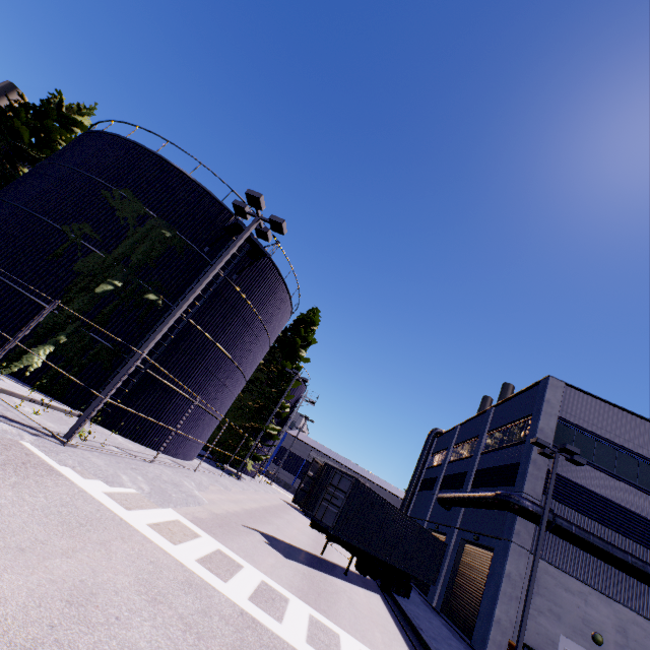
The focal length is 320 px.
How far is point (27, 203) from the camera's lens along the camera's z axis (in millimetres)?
15258

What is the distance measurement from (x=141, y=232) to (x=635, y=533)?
96.3 feet

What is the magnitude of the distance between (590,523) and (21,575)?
76.3 ft

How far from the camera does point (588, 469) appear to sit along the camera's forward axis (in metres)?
18.3

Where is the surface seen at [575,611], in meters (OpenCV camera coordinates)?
(11.90, 13.64, 15.45)

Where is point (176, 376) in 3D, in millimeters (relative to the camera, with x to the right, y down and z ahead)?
(-7590, 2616, 16578)

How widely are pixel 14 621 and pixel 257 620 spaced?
4381 millimetres

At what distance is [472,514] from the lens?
22.5 m

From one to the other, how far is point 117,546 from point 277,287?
1686cm

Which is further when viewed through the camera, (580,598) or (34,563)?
(580,598)

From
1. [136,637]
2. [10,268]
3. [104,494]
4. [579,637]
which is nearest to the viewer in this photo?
[136,637]

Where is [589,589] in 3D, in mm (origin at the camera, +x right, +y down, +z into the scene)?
(12891, 12891, 15836)

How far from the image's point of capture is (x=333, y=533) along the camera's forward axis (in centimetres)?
1375

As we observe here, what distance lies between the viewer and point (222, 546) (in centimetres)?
905

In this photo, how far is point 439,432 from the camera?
41250 millimetres

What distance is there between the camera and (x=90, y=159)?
16719 millimetres

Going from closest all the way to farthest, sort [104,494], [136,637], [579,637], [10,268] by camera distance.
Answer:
[136,637], [104,494], [10,268], [579,637]

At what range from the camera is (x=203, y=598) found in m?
5.80

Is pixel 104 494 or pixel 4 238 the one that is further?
pixel 4 238

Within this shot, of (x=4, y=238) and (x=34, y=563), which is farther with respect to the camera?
(x=4, y=238)

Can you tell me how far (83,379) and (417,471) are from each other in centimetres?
3653

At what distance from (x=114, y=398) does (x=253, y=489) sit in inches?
676

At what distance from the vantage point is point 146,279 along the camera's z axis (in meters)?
15.6
